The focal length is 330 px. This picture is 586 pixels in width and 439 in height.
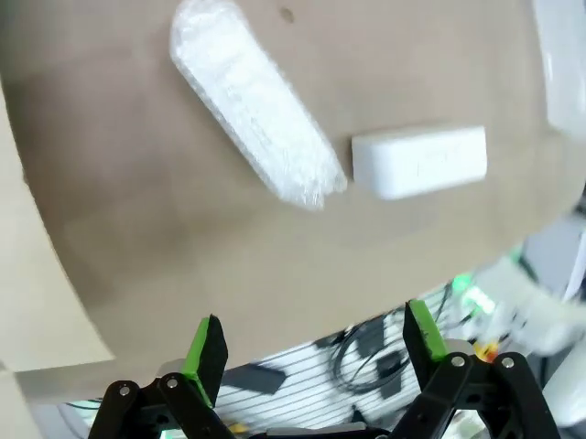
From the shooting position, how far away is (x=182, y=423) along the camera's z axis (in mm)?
76

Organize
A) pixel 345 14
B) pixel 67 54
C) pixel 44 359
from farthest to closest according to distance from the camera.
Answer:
1. pixel 345 14
2. pixel 67 54
3. pixel 44 359

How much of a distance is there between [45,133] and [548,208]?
0.72m

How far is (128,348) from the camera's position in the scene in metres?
0.33

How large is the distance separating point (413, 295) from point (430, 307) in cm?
27.3

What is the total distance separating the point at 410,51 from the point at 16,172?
362mm

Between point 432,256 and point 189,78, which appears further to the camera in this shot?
point 432,256

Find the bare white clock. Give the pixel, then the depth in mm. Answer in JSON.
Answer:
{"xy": [419, 161], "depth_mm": 268}

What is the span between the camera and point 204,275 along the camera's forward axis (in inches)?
12.78

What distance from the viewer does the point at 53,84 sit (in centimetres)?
22.2

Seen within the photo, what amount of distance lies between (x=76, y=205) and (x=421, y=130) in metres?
0.34

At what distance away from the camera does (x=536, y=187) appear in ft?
1.42

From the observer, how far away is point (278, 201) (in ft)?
1.05

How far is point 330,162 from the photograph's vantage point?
0.790 feet

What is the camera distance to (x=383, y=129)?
325 mm

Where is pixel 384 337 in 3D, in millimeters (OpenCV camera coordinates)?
(184, 228, 620)

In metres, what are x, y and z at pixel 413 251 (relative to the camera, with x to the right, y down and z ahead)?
(0.151, 0.036, 0.393)

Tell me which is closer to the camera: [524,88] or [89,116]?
[89,116]
